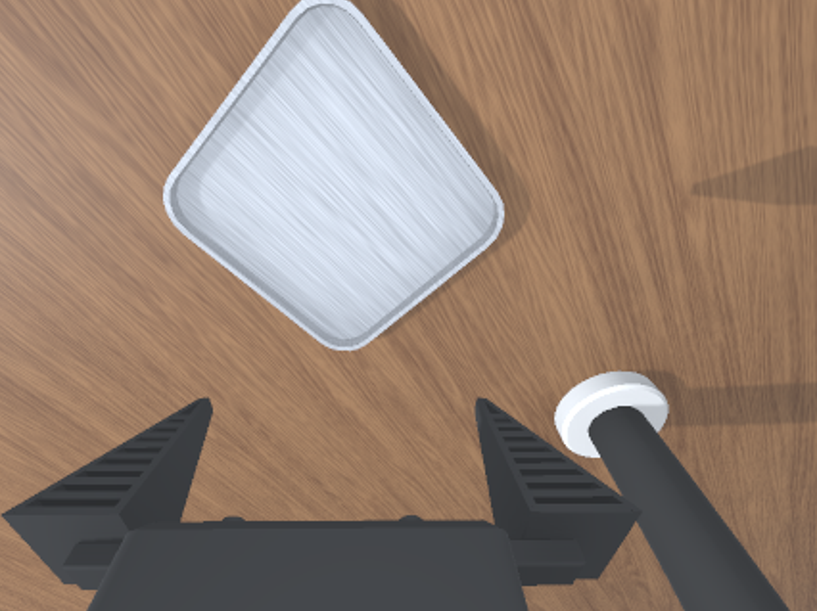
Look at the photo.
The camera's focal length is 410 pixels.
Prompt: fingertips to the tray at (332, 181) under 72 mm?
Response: No

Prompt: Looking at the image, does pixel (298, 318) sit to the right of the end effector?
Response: No

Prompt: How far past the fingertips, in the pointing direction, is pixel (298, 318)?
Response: Moving straight along its axis, the tool tip reaches the level of pixel (298, 318) after 155 mm.

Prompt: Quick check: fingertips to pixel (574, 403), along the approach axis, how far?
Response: The approach depth from the fingertips to pixel (574, 403) is about 155 mm.

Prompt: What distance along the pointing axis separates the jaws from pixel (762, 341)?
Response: In the gripper's forward direction, the gap from the tips to pixel (762, 341) measures 171 mm.

